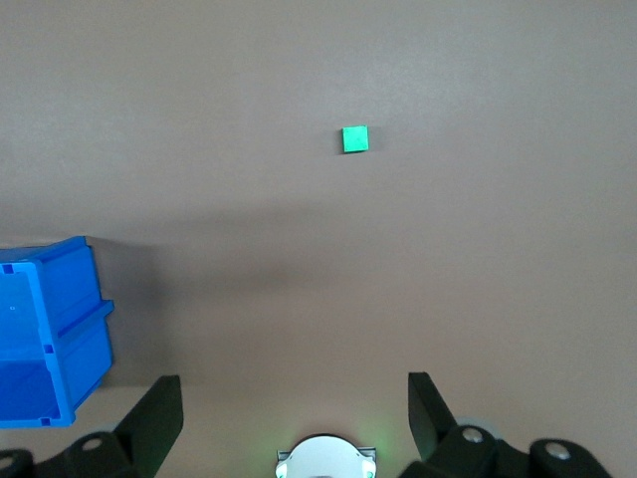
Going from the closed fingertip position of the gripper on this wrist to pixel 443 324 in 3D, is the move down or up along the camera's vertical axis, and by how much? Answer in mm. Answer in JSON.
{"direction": "down", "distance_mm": 83}

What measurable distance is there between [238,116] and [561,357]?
675 millimetres

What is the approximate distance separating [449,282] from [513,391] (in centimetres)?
24.6

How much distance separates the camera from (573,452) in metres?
0.09

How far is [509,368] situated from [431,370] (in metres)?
0.14

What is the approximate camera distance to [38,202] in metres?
0.62

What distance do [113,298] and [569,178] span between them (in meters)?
0.77

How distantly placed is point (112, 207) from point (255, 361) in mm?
355

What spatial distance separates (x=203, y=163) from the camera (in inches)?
23.65

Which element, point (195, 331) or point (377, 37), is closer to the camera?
point (377, 37)

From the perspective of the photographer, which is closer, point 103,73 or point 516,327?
point 103,73

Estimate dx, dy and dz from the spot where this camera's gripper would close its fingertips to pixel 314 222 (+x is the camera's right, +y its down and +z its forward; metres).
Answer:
(0.000, -0.089, 0.455)

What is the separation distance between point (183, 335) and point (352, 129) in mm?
453

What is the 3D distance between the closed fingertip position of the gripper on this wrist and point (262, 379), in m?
0.57

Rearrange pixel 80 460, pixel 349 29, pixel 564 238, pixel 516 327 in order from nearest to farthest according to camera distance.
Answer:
pixel 80 460 → pixel 349 29 → pixel 564 238 → pixel 516 327

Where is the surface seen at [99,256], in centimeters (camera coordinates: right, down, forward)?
(-37.4, 2.7, 64.5)

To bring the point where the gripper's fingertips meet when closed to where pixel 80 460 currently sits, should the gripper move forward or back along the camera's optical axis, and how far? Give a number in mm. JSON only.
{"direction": "back", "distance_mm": 67}

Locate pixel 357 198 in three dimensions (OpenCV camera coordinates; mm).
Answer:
(58, -66, 607)

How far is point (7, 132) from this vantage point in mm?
598

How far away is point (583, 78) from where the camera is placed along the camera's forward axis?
551 mm

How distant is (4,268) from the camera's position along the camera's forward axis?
49.0cm

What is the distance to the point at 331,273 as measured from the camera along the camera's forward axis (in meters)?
0.64

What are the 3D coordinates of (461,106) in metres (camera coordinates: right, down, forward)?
(0.208, -0.199, 0.567)

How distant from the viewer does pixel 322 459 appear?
674 millimetres

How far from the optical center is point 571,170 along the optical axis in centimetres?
58.5

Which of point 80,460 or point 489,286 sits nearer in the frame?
point 80,460

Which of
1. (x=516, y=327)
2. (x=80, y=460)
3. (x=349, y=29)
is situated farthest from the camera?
(x=516, y=327)
